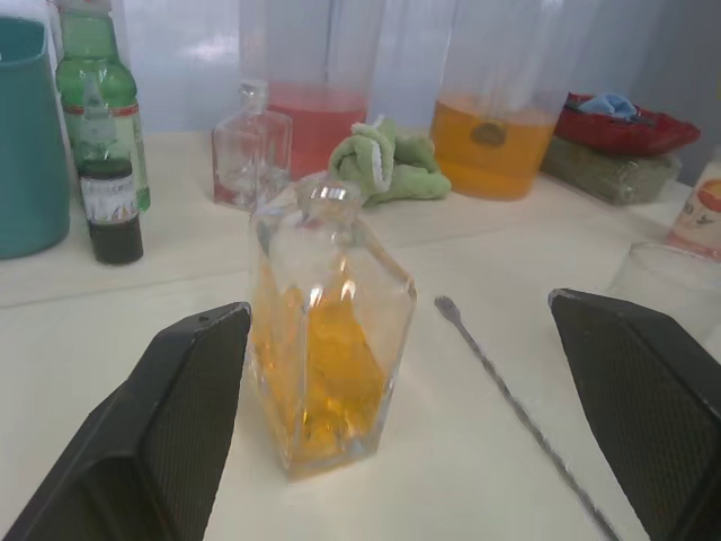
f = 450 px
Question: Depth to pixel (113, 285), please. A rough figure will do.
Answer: 13 inches

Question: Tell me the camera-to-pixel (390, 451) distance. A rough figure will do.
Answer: 10 inches

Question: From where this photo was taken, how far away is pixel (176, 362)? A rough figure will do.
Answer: 3 inches

